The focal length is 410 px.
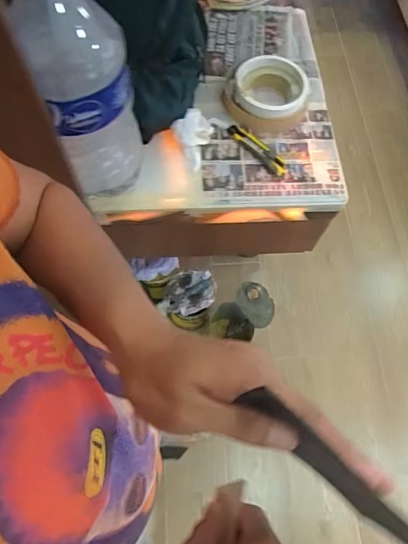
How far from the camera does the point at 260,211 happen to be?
834 mm

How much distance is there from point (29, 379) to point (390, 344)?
158.7cm

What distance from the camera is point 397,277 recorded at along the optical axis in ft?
5.690

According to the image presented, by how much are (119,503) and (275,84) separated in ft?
2.798

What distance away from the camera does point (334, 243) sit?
172.0 centimetres

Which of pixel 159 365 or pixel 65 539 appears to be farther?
pixel 65 539

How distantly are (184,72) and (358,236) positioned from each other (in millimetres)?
1292

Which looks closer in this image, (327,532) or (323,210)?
(323,210)

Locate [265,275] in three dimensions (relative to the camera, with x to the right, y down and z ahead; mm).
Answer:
(261, 15, 1703)

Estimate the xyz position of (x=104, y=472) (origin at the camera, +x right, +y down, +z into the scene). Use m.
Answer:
(-0.085, 0.171, 0.355)

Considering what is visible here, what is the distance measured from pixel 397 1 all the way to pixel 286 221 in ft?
6.260

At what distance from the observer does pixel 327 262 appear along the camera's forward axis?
67.70 inches

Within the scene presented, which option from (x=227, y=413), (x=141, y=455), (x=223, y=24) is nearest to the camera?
(x=227, y=413)

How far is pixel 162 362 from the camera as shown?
0.258 m

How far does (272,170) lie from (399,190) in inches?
57.16

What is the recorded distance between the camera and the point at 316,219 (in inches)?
35.21

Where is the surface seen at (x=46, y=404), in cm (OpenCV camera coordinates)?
(-11.8, 9.9, 31.0)

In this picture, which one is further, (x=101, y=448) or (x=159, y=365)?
(x=101, y=448)

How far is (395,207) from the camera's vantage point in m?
1.984

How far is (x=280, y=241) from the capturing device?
98.3 cm

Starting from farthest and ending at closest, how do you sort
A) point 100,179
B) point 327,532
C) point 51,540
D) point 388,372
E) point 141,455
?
1. point 388,372
2. point 327,532
3. point 100,179
4. point 141,455
5. point 51,540

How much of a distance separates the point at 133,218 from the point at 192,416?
0.620m

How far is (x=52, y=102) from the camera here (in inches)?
21.98
